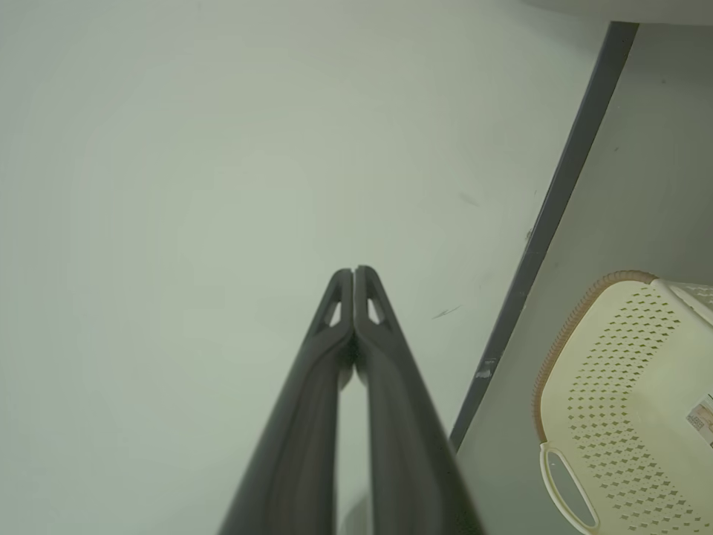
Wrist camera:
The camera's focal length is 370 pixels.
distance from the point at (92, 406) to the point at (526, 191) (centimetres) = 92
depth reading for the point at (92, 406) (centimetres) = 70
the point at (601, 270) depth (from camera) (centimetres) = 58
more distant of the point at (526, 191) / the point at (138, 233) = point at (526, 191)
